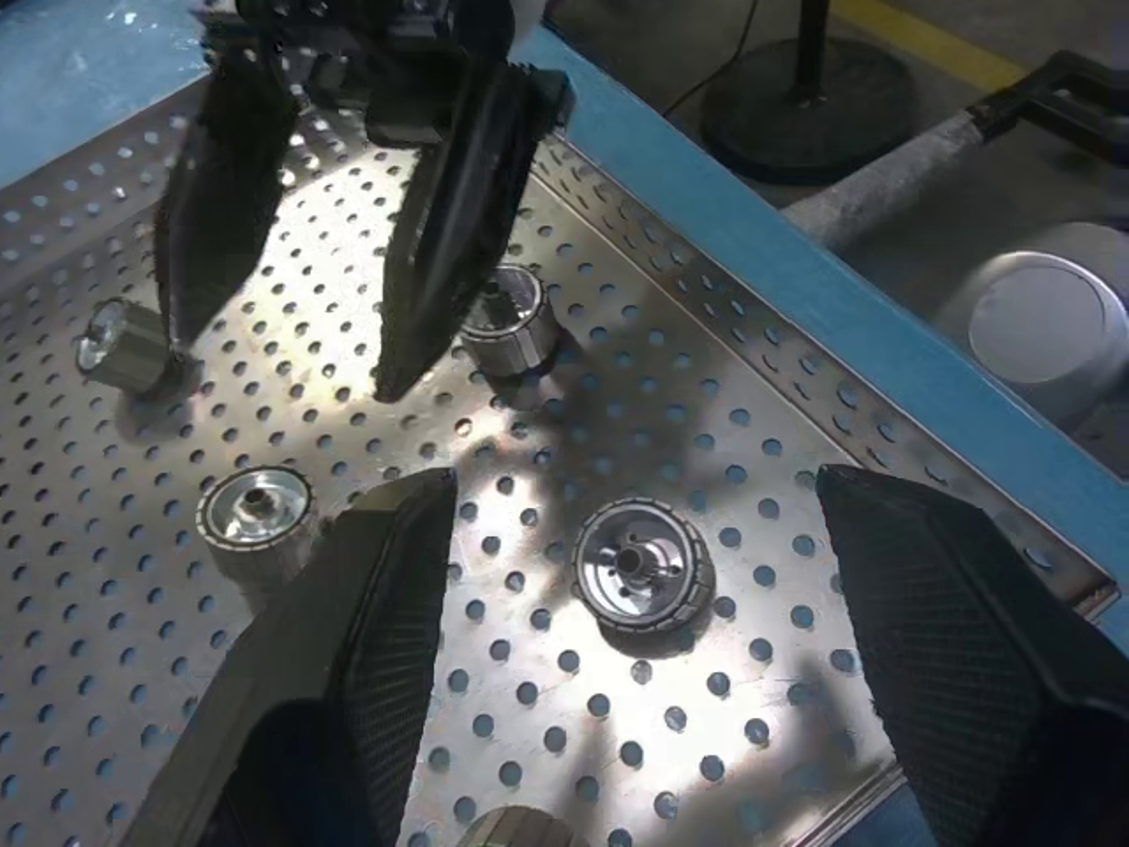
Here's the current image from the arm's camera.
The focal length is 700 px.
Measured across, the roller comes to 3.8 cm.
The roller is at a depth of 20.2 cm.
